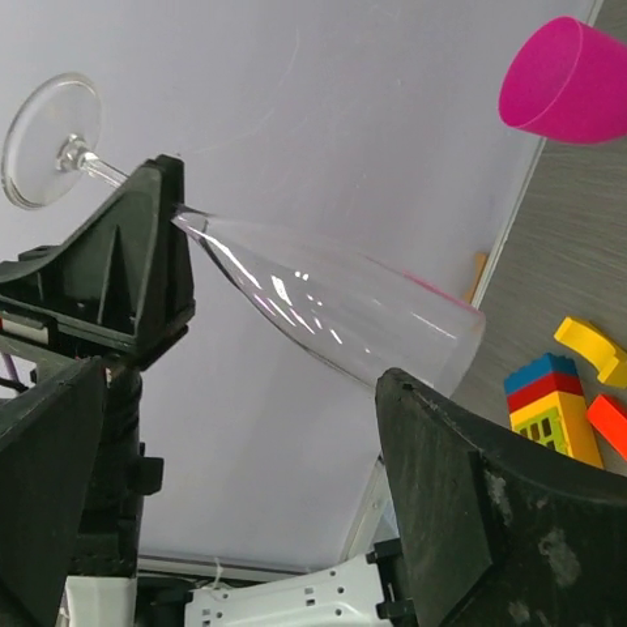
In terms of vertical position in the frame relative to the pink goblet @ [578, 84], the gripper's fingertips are further down.
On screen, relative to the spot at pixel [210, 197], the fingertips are lower.
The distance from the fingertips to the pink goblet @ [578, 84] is 0.385 metres.
